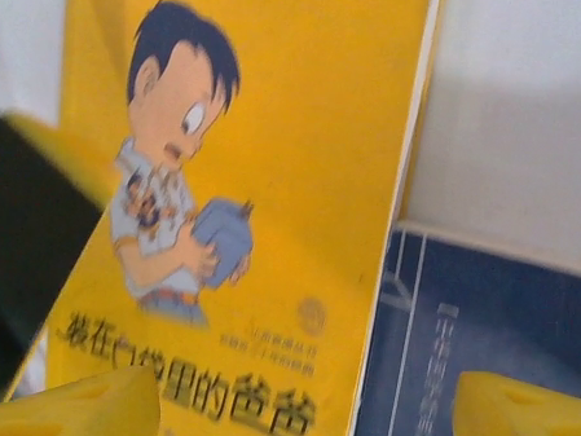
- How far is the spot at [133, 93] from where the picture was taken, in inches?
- 6.7 in.
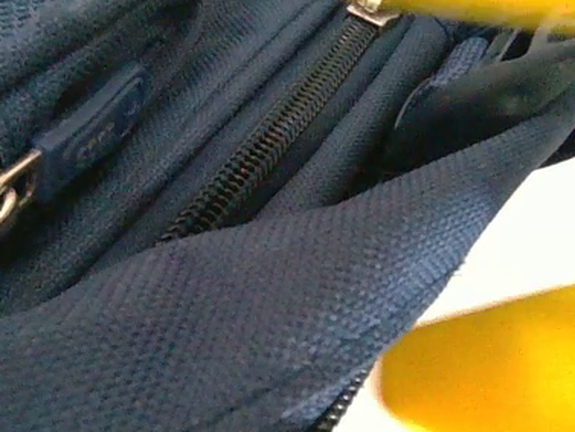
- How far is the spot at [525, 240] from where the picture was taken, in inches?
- 10.9 in.
